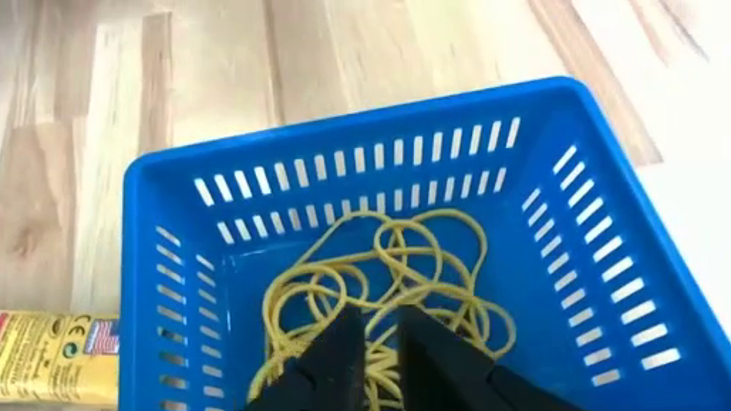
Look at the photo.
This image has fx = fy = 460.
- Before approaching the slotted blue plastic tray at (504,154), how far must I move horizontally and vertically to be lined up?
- right 1.9 inches, up 1.2 inches
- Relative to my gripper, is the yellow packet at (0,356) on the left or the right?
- left
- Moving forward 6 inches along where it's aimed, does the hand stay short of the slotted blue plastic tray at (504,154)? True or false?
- false
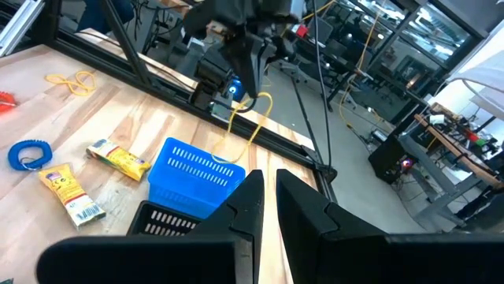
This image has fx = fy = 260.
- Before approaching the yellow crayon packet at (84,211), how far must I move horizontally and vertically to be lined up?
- left 8.5 inches, down 5.4 inches
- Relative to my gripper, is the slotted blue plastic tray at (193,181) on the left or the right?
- left
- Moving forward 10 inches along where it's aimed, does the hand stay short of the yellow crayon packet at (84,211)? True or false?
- false
